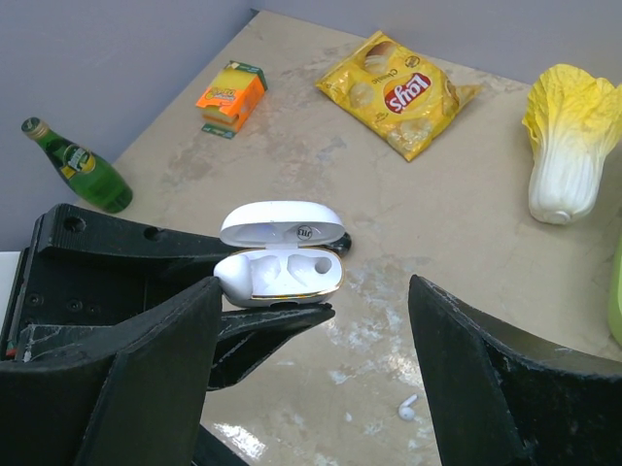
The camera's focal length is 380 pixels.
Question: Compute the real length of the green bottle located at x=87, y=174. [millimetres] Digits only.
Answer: 187

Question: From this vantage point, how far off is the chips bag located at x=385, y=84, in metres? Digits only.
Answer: 0.641

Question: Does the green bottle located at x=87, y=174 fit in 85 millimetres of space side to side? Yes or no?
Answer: yes

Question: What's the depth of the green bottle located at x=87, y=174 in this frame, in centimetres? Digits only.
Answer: 56.1

